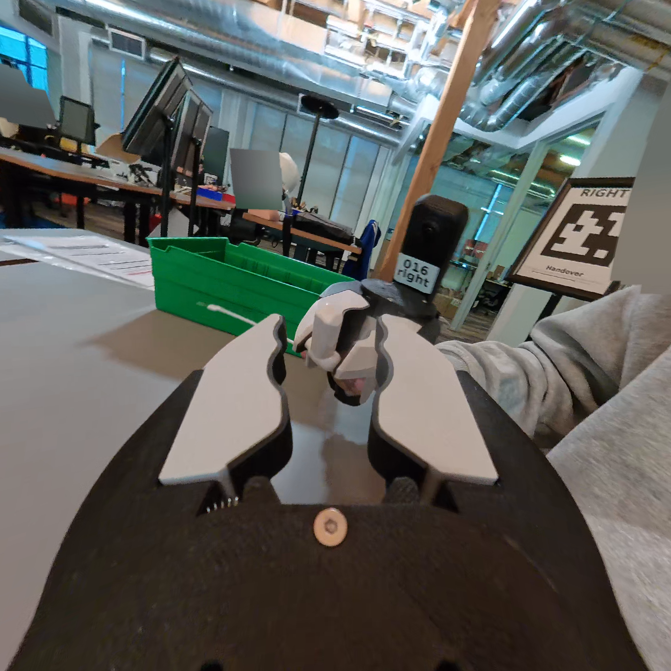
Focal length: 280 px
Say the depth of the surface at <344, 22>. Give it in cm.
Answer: Maybe 341.0 cm.
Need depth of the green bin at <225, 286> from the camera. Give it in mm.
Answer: Around 385 mm.
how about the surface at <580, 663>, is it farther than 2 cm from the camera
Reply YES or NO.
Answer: YES
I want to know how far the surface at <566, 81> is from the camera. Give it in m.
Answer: Close to 2.913 m.
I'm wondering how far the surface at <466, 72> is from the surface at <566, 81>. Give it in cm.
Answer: Around 150.3 cm.
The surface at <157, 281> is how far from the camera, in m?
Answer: It's 0.402 m away.
